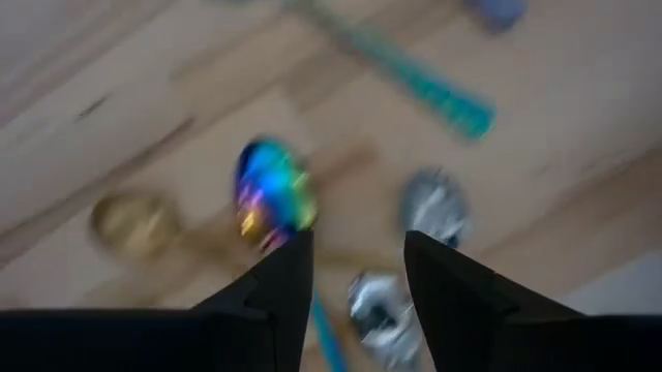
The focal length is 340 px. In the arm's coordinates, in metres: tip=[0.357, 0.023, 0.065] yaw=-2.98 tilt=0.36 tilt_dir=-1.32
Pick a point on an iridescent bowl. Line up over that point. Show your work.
Iridescent bowl: pixel (271, 193)
Going straight down, the gripper lands at: (357, 225)
Gap right in the picture ≈ -0.045 m
Gap up in the picture ≈ 0.017 m
Picture right, in the arm's axes = (cos(yaw), sin(yaw)) = (cos(-2.98), sin(-2.98)) = (-0.987, -0.161)
Picture up, in the arm's axes = (-sin(yaw), cos(yaw)) = (0.161, -0.987)
Move = gap right × picture right + gap up × picture up = -0.045 × (-0.987, -0.161) + 0.017 × (0.161, -0.987) = (0.047, -0.010) m
Goal = tip + move = (0.357, 0.023) + (0.047, -0.010) = (0.404, 0.013) m
Length of the move = √(0.047² + (-0.010)²) = 0.048 m
Lined up to begin with (within 0.02 m)? 0.048 ≥ 0.02, so no
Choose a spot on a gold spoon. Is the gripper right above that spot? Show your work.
Gold spoon: pixel (136, 223)
Going straight down, the gripper lands at: (357, 225)
Gap right in the picture ≈ -0.116 m
Gap up in the picture ≈ 0.002 m
Picture right, in the arm's axes = (cos(yaw), sin(yaw)) = (cos(-2.98), sin(-2.98)) = (-0.987, -0.161)
Picture up, in the arm's axes = (-sin(yaw), cos(yaw)) = (0.161, -0.987)
Move = gap right × picture right + gap up × picture up = -0.116 × (-0.987, -0.161) + 0.002 × (0.161, -0.987) = (0.115, 0.017) m
Goal = tip + move = (0.357, 0.023) + (0.115, 0.017) = (0.472, 0.040) m
Length of the move = √(0.115² + 0.017²) = 0.116 m
Lined up (within 0.02 m)? 0.116 ≥ 0.02, so no
